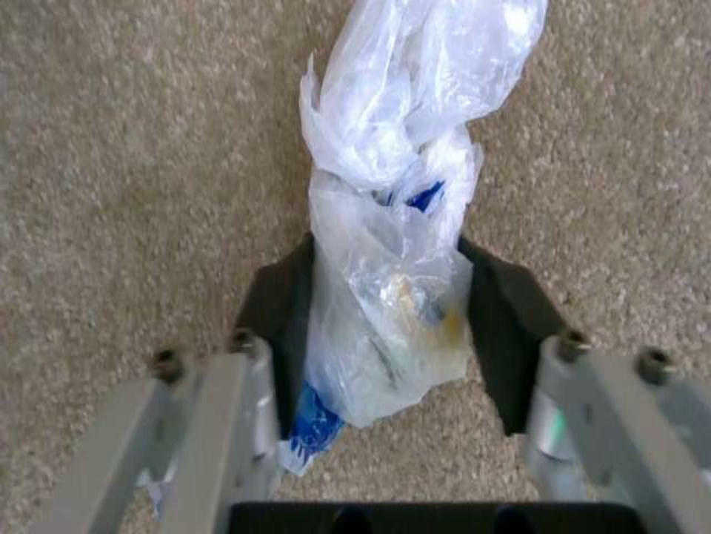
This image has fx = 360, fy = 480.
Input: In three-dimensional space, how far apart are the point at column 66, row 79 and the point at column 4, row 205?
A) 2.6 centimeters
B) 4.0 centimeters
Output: B
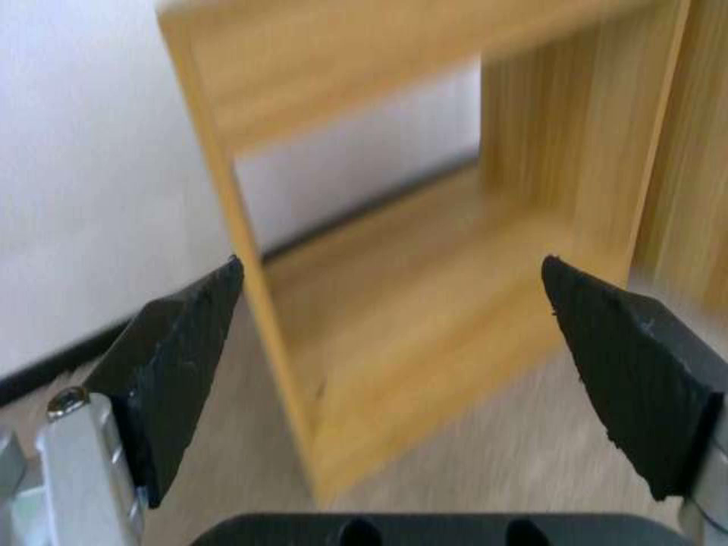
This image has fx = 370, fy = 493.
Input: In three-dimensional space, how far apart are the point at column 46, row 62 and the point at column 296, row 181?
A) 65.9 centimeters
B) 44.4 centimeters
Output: B
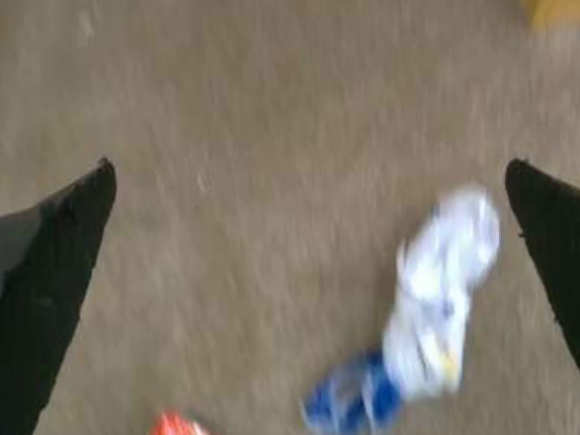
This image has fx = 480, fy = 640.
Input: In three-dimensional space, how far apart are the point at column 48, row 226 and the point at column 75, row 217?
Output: 1.0 centimeters
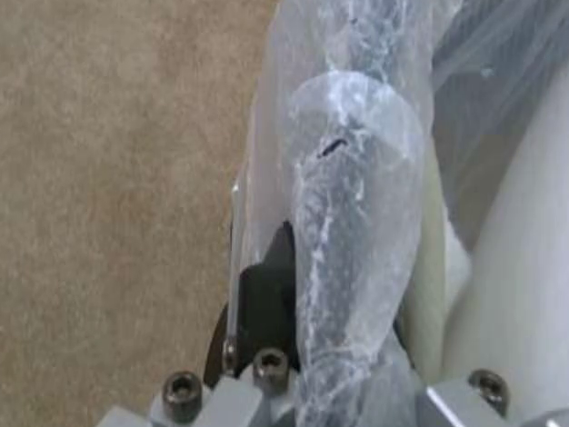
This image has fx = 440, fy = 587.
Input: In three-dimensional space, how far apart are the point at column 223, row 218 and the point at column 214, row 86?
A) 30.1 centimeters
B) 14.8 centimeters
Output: B
